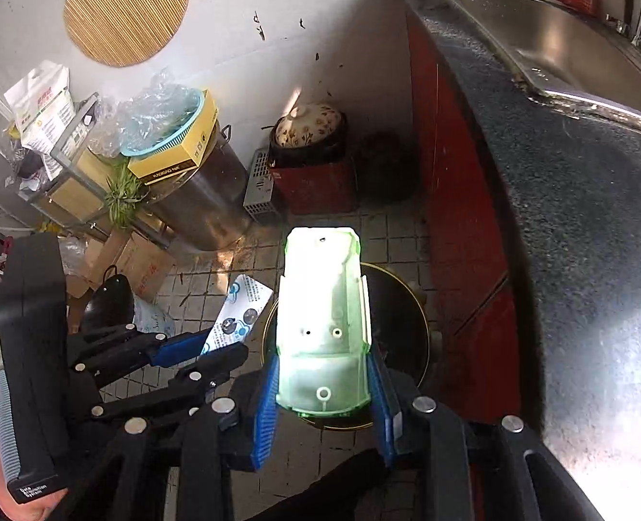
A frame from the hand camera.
The depth of the spot at pixel column 324, row 246 is 0.132 meters.
The distance of the spot at pixel column 91, row 167 from the spot at pixel column 246, row 137 is about 0.633 meters.
Between the spot at pixel column 246, row 137 and the spot at pixel column 454, row 423, the lens is nearest to the spot at pixel column 454, row 423.
The vector from the spot at pixel column 454, row 423 to the spot at pixel column 324, row 246 has a length of 0.090 meters.
In this photo, of the spot at pixel column 166, row 89 and the spot at pixel column 311, row 206, the one closer to the camera is the spot at pixel column 166, row 89.
Measured from the camera, the spot at pixel column 91, row 167 is 0.795 meters away.
